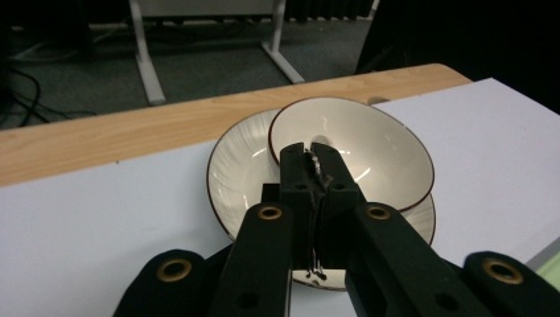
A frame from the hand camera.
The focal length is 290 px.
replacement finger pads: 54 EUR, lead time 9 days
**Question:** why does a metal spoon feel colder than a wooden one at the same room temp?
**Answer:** Metal conducts heat away from your hand faster than wood does.

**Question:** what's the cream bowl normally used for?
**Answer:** Holding food such as soup or cereal

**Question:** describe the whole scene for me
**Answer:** A dark gripper with brass-coloured eyelets reaches over a cream bowl resting on a ribbed cream dish, both with brown rims. They sit on white sheeting laid over a light wooden table. Behind the table there's a grey floor with some cables and pale metal legs.

**Question:** How far off is the spot at pixel <178, 139> from the shallow cream ceramic bowl at <370, 149> in inches? Leave out the unit.
**Answer:** 7.7

**Question:** depth from camera for the spot at pixel <243, 70>
Report lengths in inches. Leave out the unit.
**Answer:** 63.1

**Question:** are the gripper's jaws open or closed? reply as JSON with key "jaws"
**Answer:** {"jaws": "closed"}

**Question:** Estimate depth: the ribbed cream saucer at <237, 173>. Report lengths in inches. Leave out the unit.
**Answer:** 9.5

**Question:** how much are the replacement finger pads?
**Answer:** 54 EUR

